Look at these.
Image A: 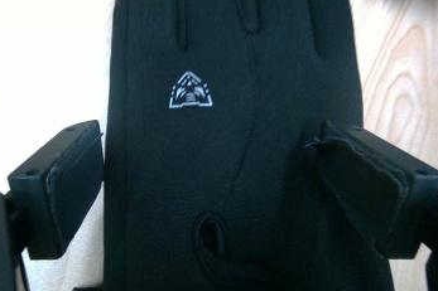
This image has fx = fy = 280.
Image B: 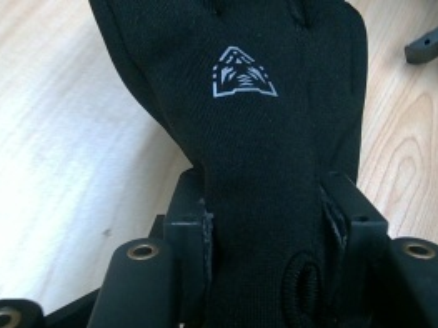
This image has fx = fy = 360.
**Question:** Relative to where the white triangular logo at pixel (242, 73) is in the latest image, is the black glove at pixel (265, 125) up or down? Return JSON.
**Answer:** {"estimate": "down"}

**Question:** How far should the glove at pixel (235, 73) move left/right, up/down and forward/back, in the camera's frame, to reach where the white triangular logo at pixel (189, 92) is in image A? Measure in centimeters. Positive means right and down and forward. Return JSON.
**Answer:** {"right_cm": -2.0, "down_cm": 0.9, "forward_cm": -0.6}

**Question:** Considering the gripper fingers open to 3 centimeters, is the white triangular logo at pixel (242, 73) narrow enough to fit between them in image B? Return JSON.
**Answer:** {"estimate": true}

